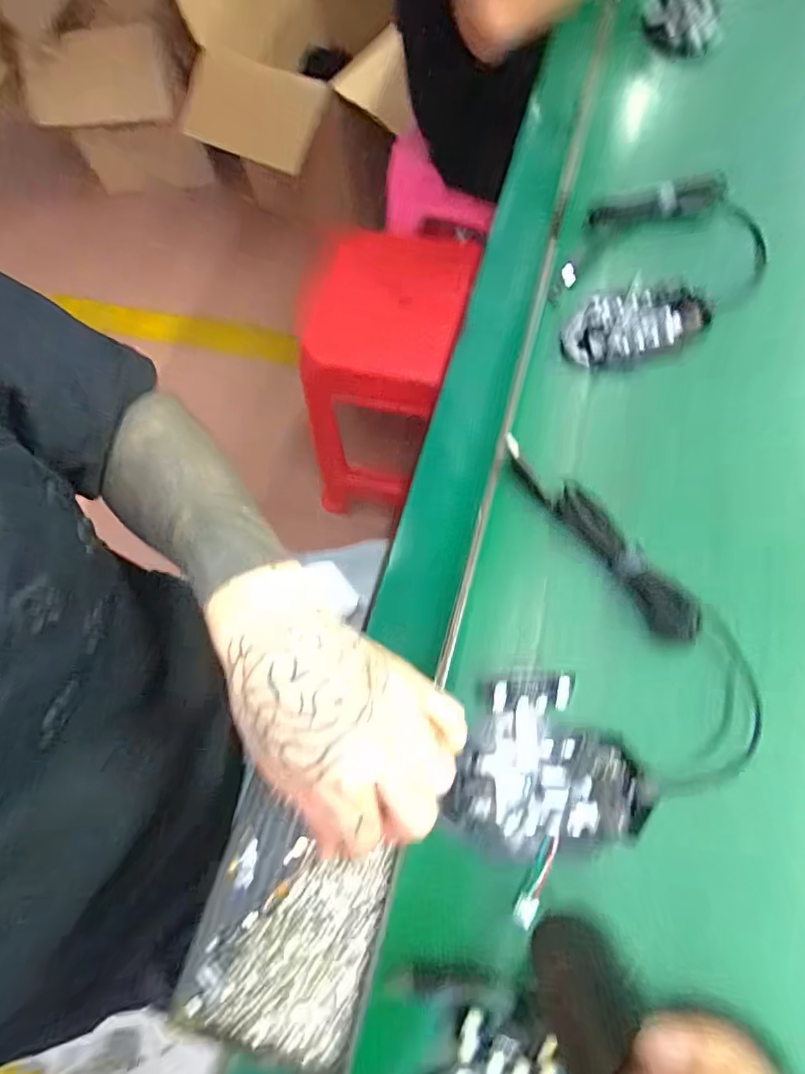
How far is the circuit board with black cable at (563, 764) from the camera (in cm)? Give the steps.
Endpoints: (506, 433), (746, 762)
Physical size ≈ 24.9 cm
Size in the image = √((746 - 506)² + (762 - 433)²) = 407 px
Focal length ≈ 490 px
Distance = focal length × physical size / size in the image = 490 × 24.9 / 407 = 30.0 cm
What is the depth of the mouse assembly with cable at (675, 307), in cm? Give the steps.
Endpoints: (559, 270), (765, 270)
Physical size ≈ 17.2 cm
Size in the image = 765 - 559 = 206 px
Distance = focal length × physical size / size in the image = 490 × 17.2 / 206 = 40.9 cm
